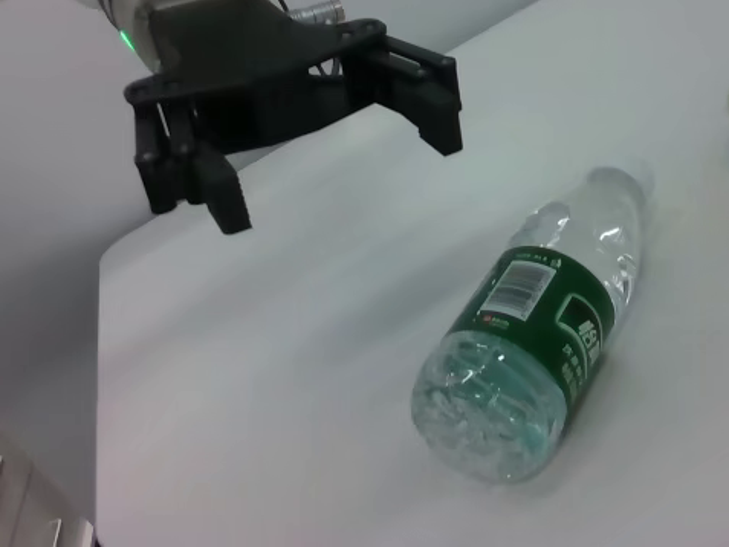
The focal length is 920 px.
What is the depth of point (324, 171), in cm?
73.3
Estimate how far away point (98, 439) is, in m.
0.532
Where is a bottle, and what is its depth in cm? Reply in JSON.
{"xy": [497, 390], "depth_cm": 34.2}
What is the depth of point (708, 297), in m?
0.414
